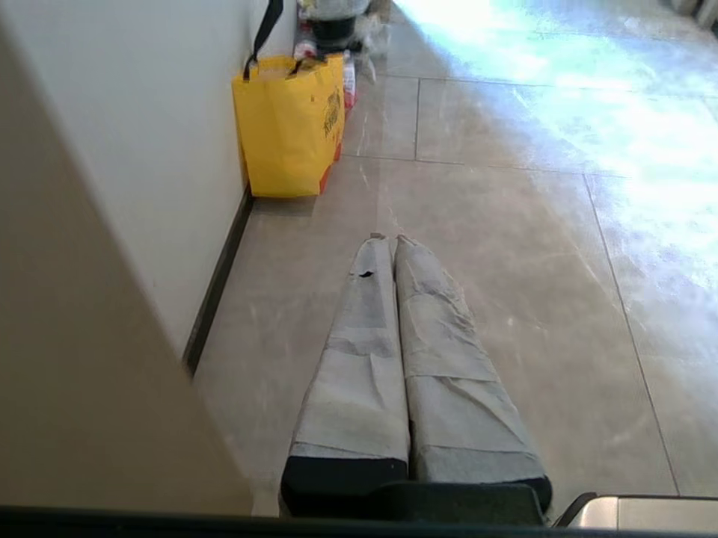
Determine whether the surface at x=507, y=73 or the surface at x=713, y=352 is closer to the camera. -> the surface at x=713, y=352
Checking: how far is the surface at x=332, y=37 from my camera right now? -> about 1.435 m
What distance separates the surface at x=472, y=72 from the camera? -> about 1.536 m
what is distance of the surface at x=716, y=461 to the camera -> about 0.753 m
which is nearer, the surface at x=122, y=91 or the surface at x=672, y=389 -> the surface at x=122, y=91
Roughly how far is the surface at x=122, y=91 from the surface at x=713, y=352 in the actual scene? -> about 1.033 m
